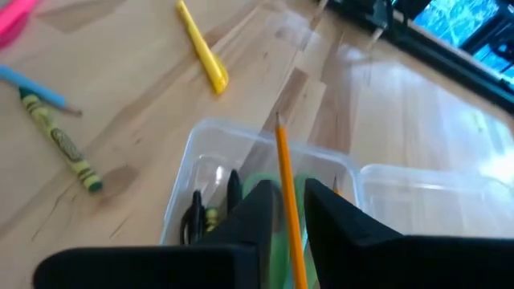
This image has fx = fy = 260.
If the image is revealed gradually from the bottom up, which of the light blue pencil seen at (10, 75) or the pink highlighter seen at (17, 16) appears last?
The pink highlighter

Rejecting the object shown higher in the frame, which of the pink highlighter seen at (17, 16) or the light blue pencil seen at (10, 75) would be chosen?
The light blue pencil

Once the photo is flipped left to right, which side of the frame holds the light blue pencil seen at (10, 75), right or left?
Right

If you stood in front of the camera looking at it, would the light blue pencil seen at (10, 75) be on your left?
No

